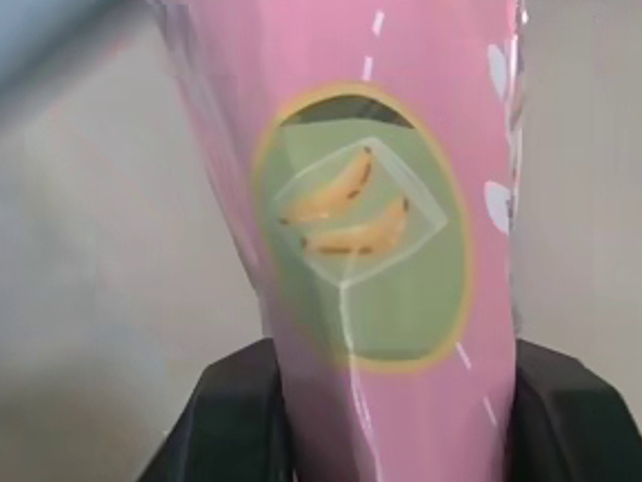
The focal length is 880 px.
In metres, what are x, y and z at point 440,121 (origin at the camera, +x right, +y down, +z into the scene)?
(0.010, -0.010, 0.074)

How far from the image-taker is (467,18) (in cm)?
7.8

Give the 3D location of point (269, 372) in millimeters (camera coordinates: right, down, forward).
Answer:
(-4, 11, 73)

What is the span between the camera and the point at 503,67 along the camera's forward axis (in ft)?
0.267

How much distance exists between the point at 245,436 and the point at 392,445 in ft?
0.036

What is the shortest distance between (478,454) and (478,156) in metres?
0.025

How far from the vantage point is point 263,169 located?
0.070 metres

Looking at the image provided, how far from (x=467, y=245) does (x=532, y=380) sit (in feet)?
0.041

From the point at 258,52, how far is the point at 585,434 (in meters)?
0.039

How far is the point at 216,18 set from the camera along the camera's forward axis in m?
0.072

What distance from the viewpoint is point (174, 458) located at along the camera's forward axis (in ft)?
0.213

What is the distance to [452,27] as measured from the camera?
7.7cm

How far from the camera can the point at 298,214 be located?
0.225 ft

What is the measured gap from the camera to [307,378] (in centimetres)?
6.9

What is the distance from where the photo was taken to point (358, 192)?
6.9 cm

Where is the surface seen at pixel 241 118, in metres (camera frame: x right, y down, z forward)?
(-0.006, -0.010, 0.072)
